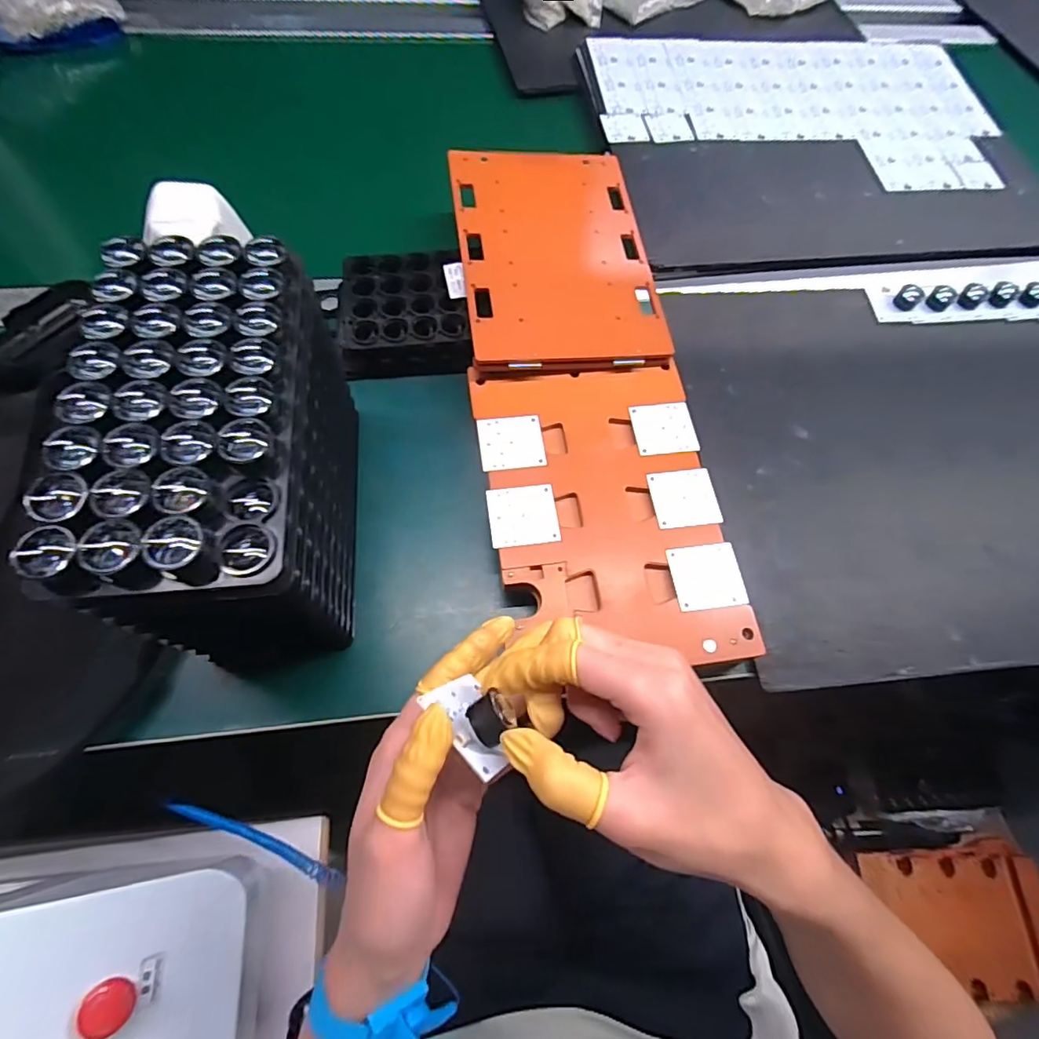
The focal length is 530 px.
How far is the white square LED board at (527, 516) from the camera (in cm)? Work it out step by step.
Edge pixels: (488, 519), (556, 511)
True size ≈ 4.9 cm
Size in pixels = √((556 − 488)² + (519 − 511)²) = 68 px
Depth = focal length × true size / size in pixels = 530 × 4.9 / 68 = 38.2 cm
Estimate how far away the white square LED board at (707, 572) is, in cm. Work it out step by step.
Edge pixels: (672, 582), (741, 572)
True size ≈ 4.7 cm
Size in pixels = √((741 − 672)² + (582 − 572)²) = 70 px
Depth = focal length × true size / size in pixels = 530 × 4.7 / 70 = 35.6 cm
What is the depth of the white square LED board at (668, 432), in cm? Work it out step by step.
Edge pixels: (632, 431), (693, 426)
True size ≈ 4.7 cm
Size in pixels = √((693 − 632)² + (431 − 426)²) = 61 px
Depth = focal length × true size / size in pixels = 530 × 4.7 / 61 = 40.8 cm
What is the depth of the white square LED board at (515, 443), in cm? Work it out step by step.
Edge pixels: (478, 445), (542, 438)
True size ≈ 4.9 cm
Size in pixels = √((542 − 478)² + (445 − 438)²) = 64 px
Depth = focal length × true size / size in pixels = 530 × 4.9 / 64 = 40.6 cm
